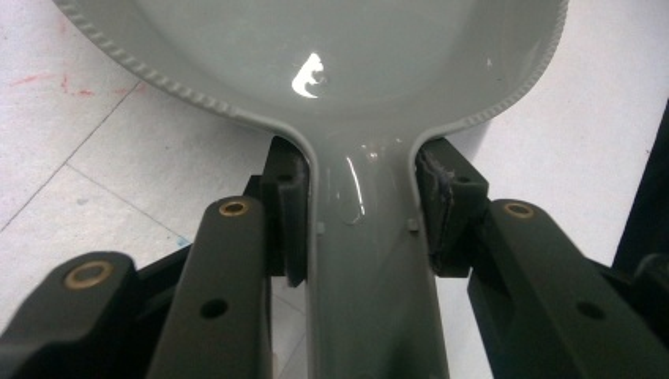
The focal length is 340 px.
**I need to know which is nearer the camera, the spot at <215, 38> or the spot at <556, 212>.**
The spot at <215, 38>.

**Q: distance between the spot at <43, 86> and the spot at <59, 144> (metres)?**
About 0.020 metres.

**The spot at <491, 59> and the spot at <493, 195>: which is further from the camera?**
The spot at <493, 195>.

